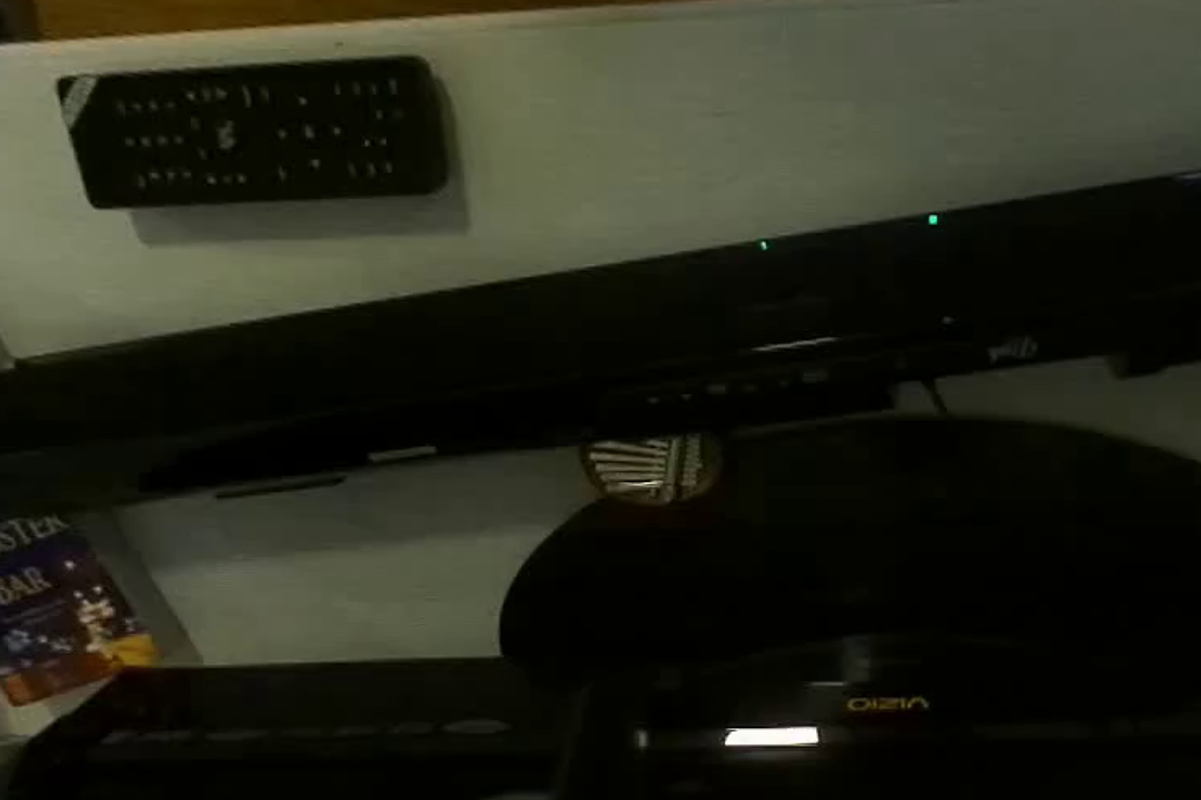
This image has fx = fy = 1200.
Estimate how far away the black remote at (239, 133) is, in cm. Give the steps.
Real size ≈ 16.2 cm
Edge pixels: (71, 142), (441, 124)
Size in pixels = √((441 − 71)² + (142 − 124)²) = 370 px
Distance = focal length × real size ÷ size in pixels = 1200 × 16.2 ÷ 370 = 52.5 cm
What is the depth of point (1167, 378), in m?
0.529
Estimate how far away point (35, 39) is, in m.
0.564
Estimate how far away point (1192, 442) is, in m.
0.540
